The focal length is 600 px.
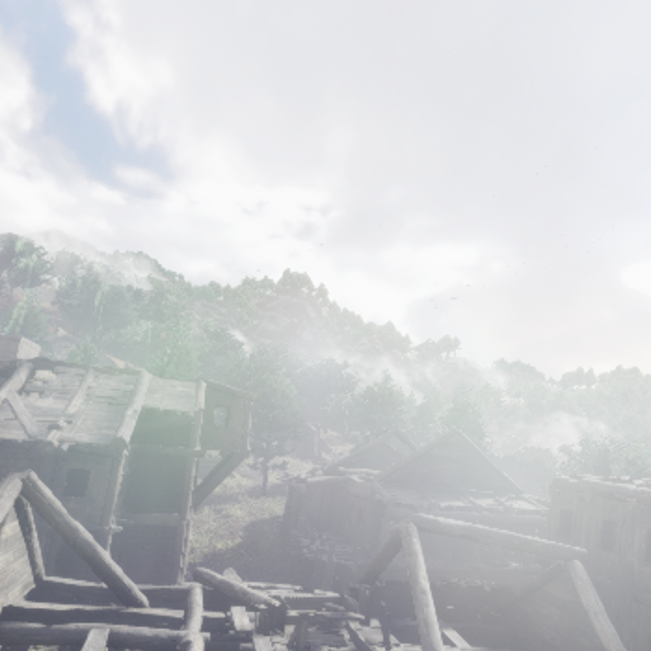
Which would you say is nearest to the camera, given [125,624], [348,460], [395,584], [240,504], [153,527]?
[125,624]

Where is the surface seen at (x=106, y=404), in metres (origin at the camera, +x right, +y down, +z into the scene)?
(-8.46, 3.28, 25.19)

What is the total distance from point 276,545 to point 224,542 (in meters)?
3.04

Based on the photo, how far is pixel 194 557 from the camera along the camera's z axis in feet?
108

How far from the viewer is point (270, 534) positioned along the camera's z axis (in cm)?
3642

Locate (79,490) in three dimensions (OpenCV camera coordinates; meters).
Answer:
(-10.16, 7.11, 26.88)

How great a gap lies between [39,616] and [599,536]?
15821 millimetres

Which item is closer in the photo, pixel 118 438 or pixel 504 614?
pixel 504 614

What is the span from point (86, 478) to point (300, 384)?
32.4 meters

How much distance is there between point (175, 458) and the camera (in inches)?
1096

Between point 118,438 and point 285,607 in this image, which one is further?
point 118,438

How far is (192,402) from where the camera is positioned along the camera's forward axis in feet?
87.4

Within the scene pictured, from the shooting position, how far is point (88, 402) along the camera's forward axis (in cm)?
2510

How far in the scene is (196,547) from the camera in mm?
33997

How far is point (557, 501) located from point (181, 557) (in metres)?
15.1

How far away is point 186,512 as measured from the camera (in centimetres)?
2541

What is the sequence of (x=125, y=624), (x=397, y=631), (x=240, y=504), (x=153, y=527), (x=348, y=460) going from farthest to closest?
(x=240, y=504), (x=348, y=460), (x=153, y=527), (x=397, y=631), (x=125, y=624)

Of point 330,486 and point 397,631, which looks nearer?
point 397,631

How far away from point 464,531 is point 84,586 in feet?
35.5

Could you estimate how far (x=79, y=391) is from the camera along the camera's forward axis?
2562 cm

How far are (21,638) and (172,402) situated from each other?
1303 centimetres

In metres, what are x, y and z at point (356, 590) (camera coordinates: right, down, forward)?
(1.02, 8.07, 17.84)

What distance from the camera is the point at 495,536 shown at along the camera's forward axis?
15418 mm
